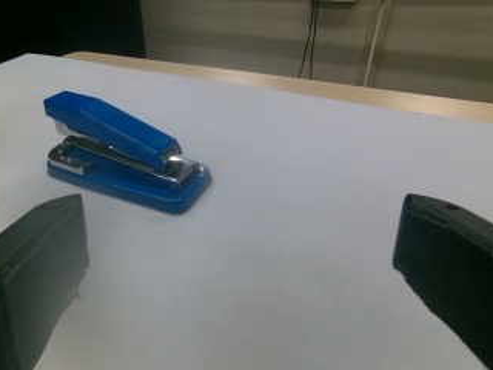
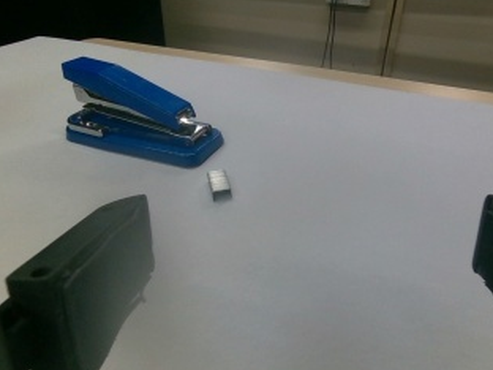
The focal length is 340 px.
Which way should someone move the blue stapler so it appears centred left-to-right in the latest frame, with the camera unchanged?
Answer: right
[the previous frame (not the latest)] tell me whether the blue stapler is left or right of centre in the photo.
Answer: left
